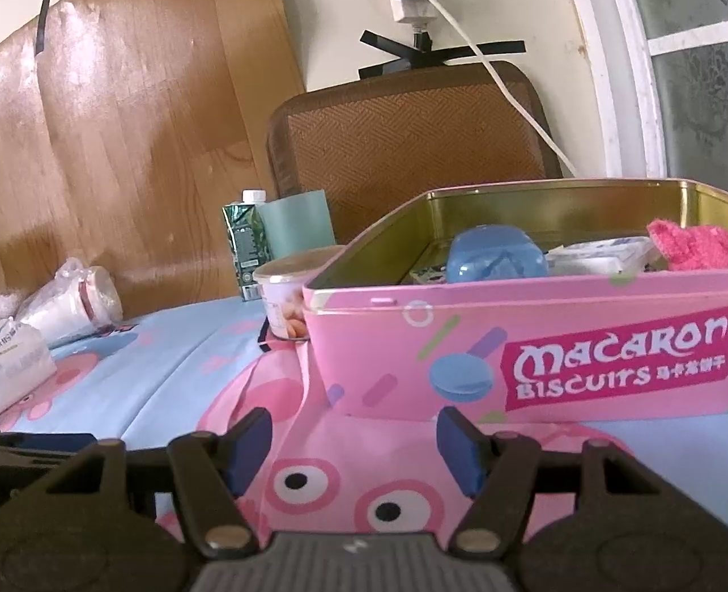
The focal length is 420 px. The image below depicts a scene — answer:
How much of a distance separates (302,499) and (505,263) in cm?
15.2

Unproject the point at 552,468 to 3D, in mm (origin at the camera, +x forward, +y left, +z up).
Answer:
(79, -41, -37)

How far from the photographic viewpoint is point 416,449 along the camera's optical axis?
180 millimetres

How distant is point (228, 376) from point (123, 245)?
40.8 cm

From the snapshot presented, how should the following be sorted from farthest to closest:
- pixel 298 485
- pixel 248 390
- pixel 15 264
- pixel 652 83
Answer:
1. pixel 15 264
2. pixel 652 83
3. pixel 248 390
4. pixel 298 485

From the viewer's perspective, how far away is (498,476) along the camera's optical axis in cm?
7.3

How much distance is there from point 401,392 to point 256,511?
87 mm

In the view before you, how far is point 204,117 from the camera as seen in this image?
50.3 cm

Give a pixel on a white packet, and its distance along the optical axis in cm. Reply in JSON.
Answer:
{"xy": [600, 254], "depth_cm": 27.3}

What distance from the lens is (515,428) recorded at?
0.177 metres

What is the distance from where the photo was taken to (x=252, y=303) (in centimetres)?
47.3

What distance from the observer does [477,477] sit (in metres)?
0.088

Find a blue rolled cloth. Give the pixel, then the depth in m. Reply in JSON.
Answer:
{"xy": [496, 257], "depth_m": 0.222}

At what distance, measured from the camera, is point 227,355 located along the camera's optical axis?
32.7 cm

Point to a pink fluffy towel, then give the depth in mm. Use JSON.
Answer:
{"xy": [697, 246], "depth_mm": 222}

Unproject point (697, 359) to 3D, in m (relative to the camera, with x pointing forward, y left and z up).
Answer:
(0.136, -0.142, -0.025)

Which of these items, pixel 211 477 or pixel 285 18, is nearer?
pixel 211 477

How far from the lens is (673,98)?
39.2cm

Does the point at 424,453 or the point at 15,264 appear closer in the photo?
the point at 424,453

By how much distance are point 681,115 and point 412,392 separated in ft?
1.684
